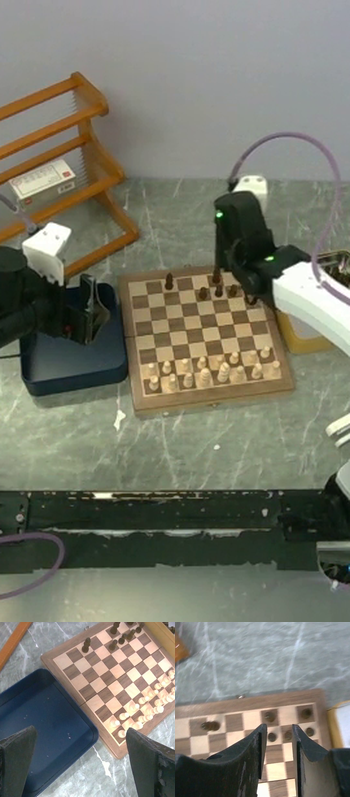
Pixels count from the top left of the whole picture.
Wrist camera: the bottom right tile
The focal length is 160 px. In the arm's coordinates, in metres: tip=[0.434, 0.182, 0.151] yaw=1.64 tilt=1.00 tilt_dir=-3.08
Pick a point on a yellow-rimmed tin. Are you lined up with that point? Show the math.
Yellow-rimmed tin: pixel (330, 727)
Spot straight below the gripper: (281, 728)
Offset right in the image ≈ 0.083 m
Offset up in the image ≈ 0.001 m
Image right, in the arm's axes = (cos(yaw), sin(yaw)) = (cos(1.64), sin(1.64)) = (-0.069, 0.998)
Image up, in the arm's axes = (-sin(yaw), cos(yaw)) = (-0.998, -0.069)
Move = offset right × image right + offset up × image up = 0.083 × (-0.069, 0.998) + 0.001 × (-0.998, -0.069) = (-0.007, 0.083) m
Goal = tip + move = (0.434, 0.182) + (-0.007, 0.083) = (0.427, 0.265) m
Length of the move = √((-0.007)² + 0.083²) = 0.083 m
Lined up (within 0.02 m)? 0.083 ≥ 0.02, so no
